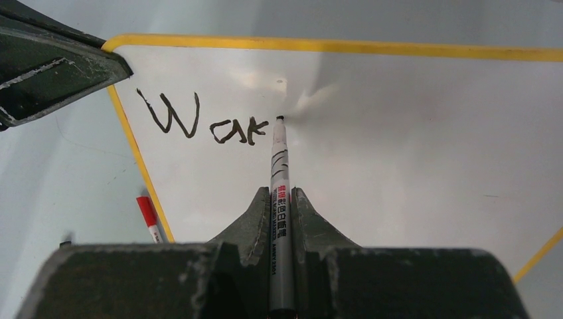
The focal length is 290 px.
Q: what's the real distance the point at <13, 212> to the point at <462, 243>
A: 54.6 cm
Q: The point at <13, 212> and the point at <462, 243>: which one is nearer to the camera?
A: the point at <462, 243>
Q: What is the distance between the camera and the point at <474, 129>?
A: 18.9 cm
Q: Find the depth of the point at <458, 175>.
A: 21.2 cm
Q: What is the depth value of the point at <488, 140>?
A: 19.2 cm
